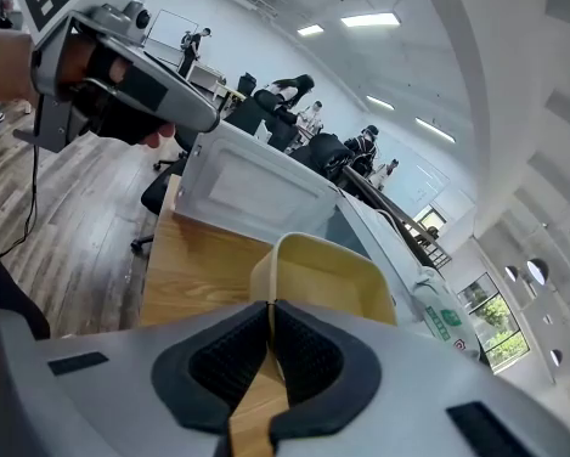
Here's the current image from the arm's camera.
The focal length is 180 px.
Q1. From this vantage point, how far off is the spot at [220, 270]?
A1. Roughly 40.2 centimeters from the viewpoint.

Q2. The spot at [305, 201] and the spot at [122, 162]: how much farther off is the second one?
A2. My estimate is 81.8 centimeters.

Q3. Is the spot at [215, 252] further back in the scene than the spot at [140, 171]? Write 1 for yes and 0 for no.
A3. 0

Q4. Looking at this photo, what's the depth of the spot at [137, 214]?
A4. 113.1 centimeters.

